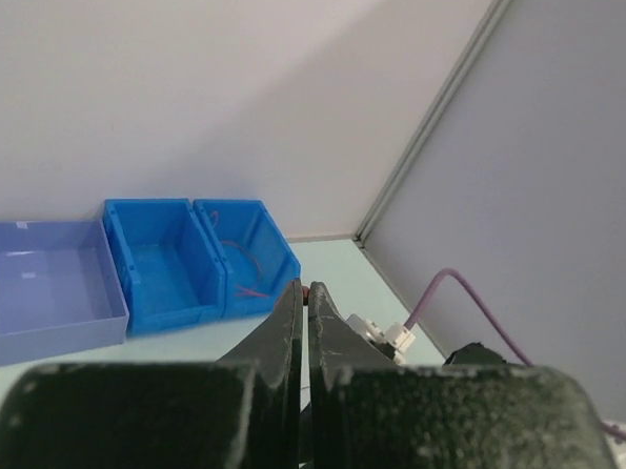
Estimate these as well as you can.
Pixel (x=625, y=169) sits 27.9 in from the camera.
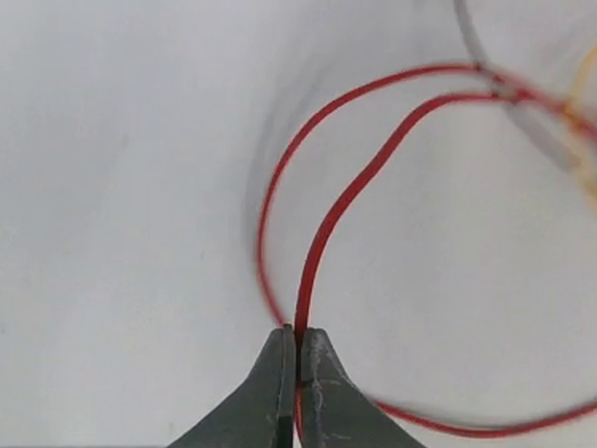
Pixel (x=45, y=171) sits 10.1 in from the camera.
